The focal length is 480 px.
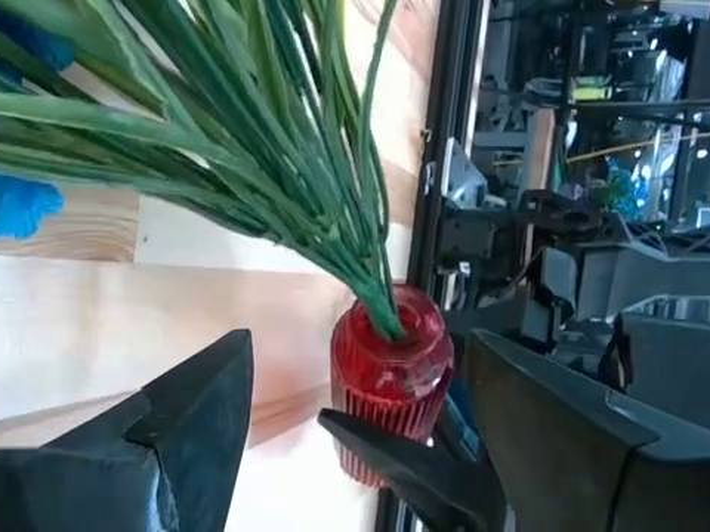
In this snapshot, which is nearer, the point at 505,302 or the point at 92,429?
the point at 92,429

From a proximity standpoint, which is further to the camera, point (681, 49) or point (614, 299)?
point (681, 49)

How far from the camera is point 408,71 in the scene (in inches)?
14.69

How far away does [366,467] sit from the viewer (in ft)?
0.653

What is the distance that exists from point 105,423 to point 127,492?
1.6 cm

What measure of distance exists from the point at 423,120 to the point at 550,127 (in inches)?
46.26

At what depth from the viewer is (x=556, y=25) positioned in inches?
143.16

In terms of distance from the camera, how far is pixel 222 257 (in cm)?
19.4

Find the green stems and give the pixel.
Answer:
(266, 133)

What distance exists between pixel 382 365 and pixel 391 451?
0.039m

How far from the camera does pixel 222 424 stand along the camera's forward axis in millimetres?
79

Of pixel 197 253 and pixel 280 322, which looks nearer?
pixel 197 253

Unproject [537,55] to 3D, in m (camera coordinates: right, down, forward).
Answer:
(1.358, -1.581, 3.713)

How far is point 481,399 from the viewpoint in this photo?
99 mm

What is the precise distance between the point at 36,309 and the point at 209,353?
2.68 inches

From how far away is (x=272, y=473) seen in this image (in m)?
0.254

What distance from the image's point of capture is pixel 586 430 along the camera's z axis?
0.068m

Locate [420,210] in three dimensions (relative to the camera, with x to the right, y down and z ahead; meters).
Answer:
(0.055, -0.047, 0.418)
